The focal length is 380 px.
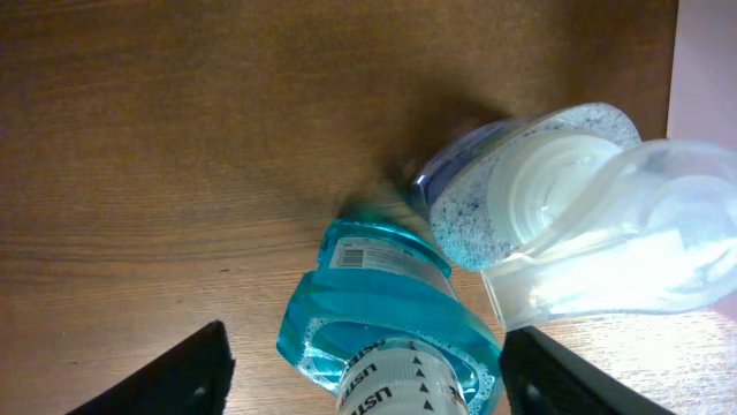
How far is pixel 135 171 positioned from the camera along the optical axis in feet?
0.789

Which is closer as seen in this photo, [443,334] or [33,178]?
[443,334]

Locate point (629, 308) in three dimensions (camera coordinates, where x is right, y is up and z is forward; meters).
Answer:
(0.053, -0.020, 0.075)

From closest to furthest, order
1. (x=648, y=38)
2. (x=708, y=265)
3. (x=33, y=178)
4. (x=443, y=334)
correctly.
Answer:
(x=708, y=265) → (x=443, y=334) → (x=648, y=38) → (x=33, y=178)

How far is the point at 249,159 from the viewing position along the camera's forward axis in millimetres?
237

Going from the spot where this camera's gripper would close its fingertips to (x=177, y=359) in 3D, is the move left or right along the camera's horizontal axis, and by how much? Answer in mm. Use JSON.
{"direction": "left", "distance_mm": 37}

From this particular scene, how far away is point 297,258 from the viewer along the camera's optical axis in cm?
24.7

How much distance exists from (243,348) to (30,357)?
0.155 metres

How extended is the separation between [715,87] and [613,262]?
233mm

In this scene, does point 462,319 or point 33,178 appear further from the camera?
point 33,178

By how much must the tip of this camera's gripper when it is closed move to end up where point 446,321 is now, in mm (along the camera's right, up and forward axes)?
(26, -4, 29)

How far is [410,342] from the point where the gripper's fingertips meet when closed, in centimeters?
2.6

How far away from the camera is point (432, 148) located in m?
0.233

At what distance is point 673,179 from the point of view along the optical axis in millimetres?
71

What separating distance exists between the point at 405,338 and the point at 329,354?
0.083 feet

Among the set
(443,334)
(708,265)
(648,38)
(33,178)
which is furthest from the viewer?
(33,178)

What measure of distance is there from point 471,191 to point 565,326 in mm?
173

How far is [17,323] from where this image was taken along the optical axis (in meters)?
0.261

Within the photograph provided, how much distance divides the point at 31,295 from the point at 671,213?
35.2 centimetres

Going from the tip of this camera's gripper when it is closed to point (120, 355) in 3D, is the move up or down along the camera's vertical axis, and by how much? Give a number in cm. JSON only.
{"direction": "down", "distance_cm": 7.1}

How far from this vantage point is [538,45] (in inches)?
8.70

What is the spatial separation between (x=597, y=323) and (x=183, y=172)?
292 mm

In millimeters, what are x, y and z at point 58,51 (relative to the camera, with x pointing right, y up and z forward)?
(-193, 97, 229)

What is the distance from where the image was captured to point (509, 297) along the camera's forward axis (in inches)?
2.93

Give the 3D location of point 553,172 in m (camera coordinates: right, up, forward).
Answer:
(0.055, 0.011, 0.112)

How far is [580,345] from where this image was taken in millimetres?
254

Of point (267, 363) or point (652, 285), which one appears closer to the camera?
point (652, 285)
